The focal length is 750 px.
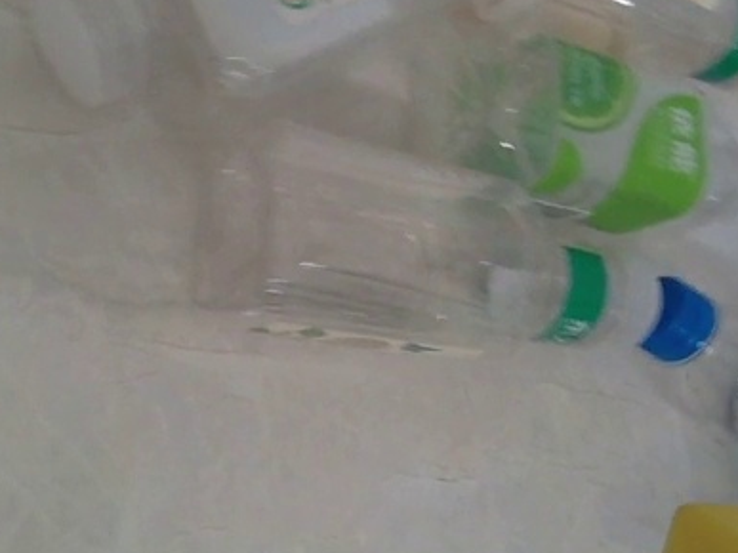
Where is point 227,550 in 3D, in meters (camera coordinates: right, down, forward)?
(-0.045, 0.087, 0.235)

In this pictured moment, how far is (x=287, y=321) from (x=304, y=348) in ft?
0.16

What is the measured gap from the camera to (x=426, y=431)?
11.01 inches

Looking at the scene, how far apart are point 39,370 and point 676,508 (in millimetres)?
271

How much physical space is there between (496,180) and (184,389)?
125 millimetres

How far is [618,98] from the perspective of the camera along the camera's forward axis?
27.6cm

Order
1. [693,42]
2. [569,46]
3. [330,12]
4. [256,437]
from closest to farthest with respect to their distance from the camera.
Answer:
[330,12], [256,437], [569,46], [693,42]

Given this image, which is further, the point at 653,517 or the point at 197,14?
the point at 653,517

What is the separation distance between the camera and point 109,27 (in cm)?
19.5

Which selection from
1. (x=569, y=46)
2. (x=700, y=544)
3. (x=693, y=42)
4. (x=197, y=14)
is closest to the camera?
(x=700, y=544)

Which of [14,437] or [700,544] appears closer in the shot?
[700,544]

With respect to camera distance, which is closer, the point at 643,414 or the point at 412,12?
the point at 412,12

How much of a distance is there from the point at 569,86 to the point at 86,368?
0.18 meters

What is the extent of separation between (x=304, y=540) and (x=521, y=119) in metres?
0.16

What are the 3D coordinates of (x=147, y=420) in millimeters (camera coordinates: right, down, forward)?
(-69, 45, 228)

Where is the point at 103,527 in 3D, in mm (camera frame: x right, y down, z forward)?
(-79, 75, 216)

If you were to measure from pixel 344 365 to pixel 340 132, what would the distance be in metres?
0.09

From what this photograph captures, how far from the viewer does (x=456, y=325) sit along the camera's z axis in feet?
0.77

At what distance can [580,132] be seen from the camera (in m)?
0.27

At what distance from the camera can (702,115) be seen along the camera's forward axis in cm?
30.0

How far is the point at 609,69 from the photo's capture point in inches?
10.95

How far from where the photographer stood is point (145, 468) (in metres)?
0.23

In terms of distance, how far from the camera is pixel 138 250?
23.4 centimetres
